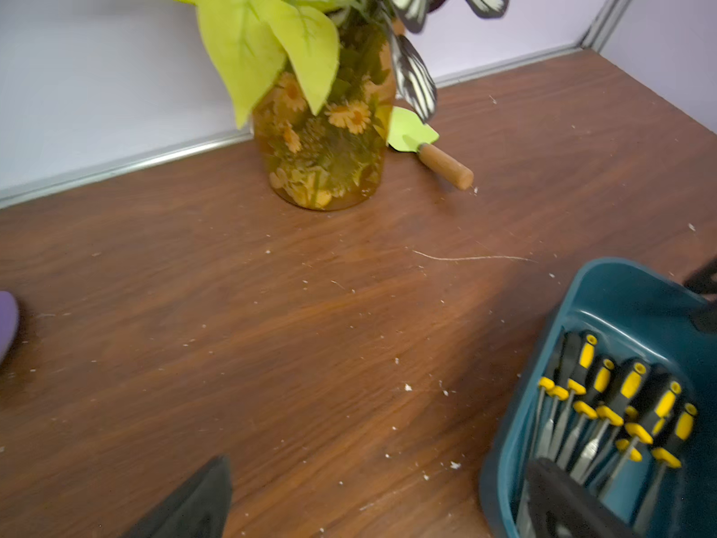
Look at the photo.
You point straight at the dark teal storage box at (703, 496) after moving 0.249 m to the right and 0.142 m down.
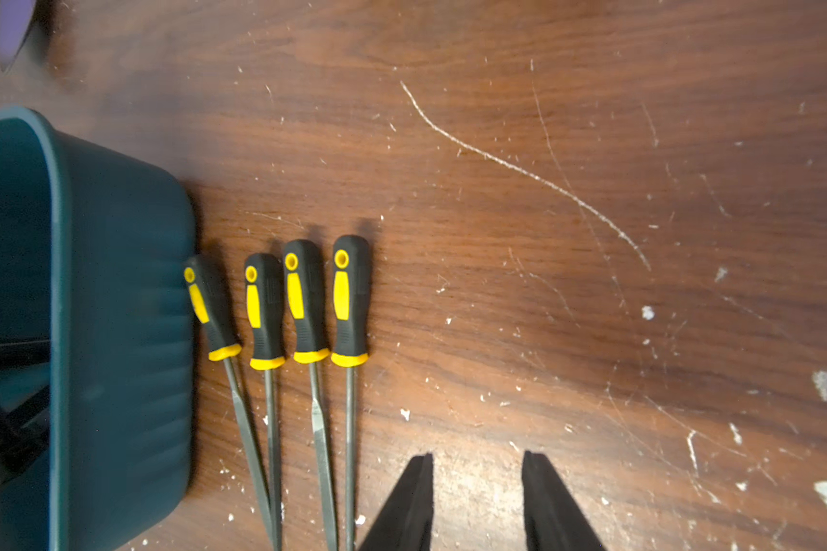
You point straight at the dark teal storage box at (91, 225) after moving 0.191 m to the left and 0.043 m up.
